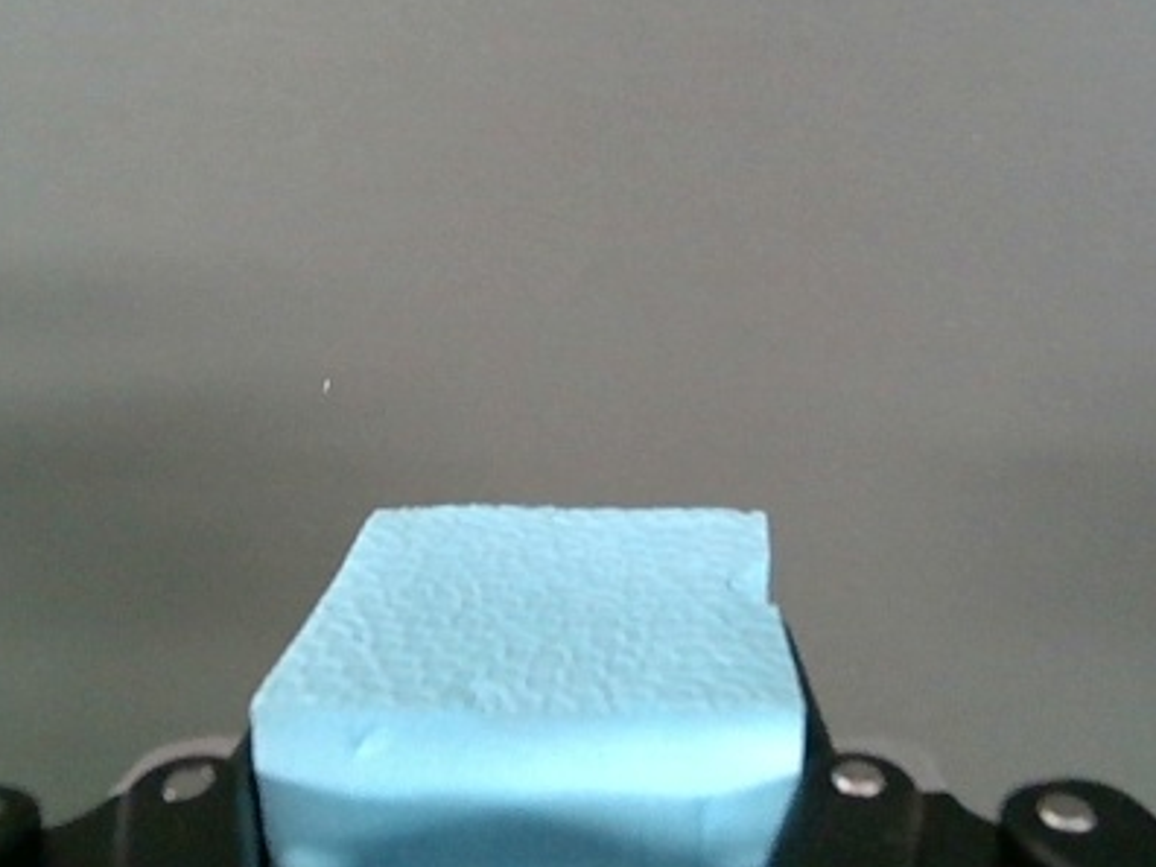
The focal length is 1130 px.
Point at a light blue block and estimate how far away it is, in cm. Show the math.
Location: (529, 722)
Edges: (255, 748), (801, 748)
Apparent span = 801 − 255 = 546 px
Real span ≈ 5.4 cm
Distance from the camera = focal length × real span / apparent span = 1130 × 5.4 / 546 = 11.2 cm
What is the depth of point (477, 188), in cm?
49.6
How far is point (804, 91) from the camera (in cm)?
47.6
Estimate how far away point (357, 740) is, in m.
0.11
